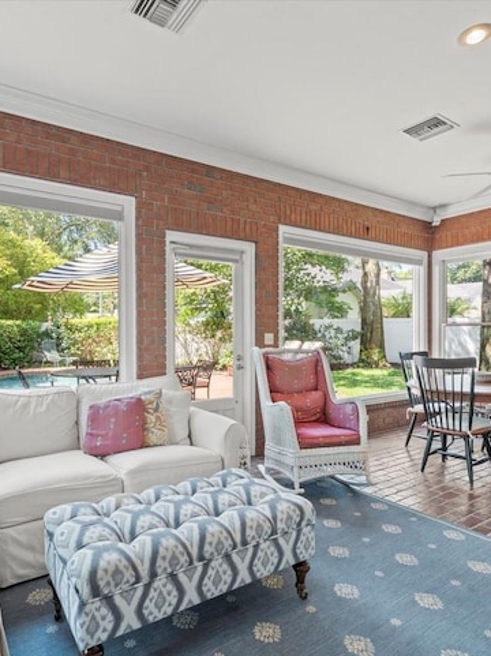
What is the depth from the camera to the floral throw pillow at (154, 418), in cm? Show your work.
Edge pixels: (153, 389), (156, 446)
True size across the view ≈ 38.1 cm
Apparent size = √((156 − 153)² + (446 − 389)²) = 57 px
Focal length ≈ 440 px
Depth = focal length × true size / apparent size = 440 × 38.1 / 57 = 294.1 cm
